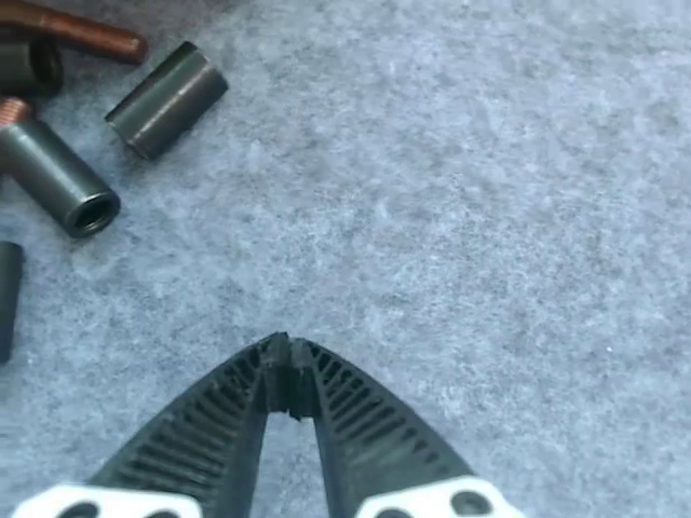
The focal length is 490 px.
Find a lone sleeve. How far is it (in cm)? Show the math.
Location: (167, 99)
Edges: (126, 143), (209, 63)
Size in pixels = sqrt((209 - 126)^2 + (143 - 63)^2) = 115 px
Real size ≈ 3.4 cm
Depth = focal length * real size / size in pixels = 490 * 3.4 / 115 = 14.5 cm
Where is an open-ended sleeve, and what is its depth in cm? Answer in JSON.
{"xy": [54, 178], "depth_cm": 13.8}
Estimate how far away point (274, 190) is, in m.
0.151
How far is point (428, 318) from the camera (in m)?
0.143
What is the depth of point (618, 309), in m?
0.143
